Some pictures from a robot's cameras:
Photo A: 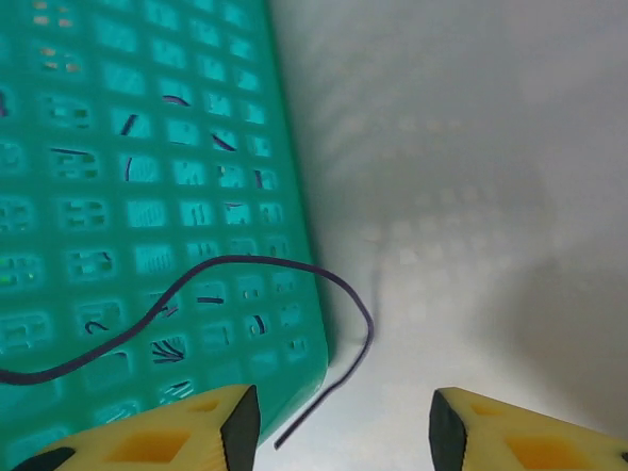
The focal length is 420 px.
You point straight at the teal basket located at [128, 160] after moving 5.5cm left and 4.6cm up.
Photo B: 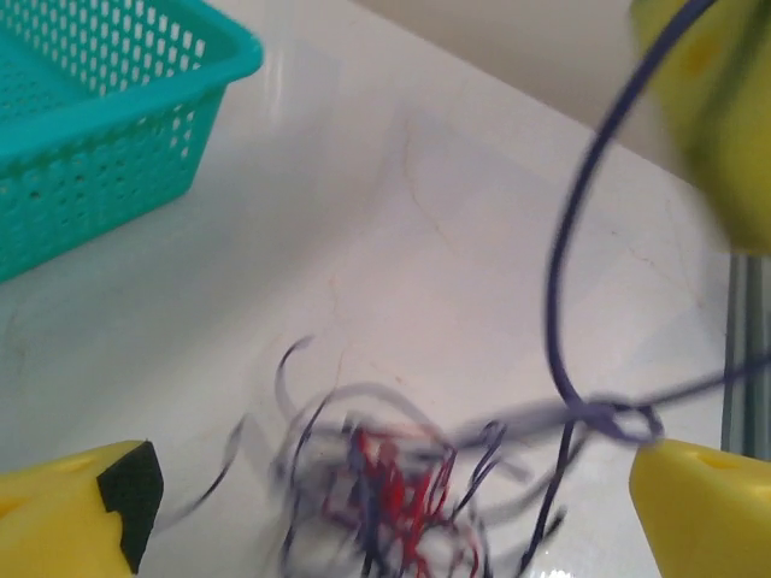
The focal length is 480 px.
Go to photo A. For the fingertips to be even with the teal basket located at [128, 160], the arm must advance 3.6cm.
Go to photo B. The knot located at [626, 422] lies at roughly 29.5cm from the camera.
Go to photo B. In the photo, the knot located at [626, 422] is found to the right of the gripper.
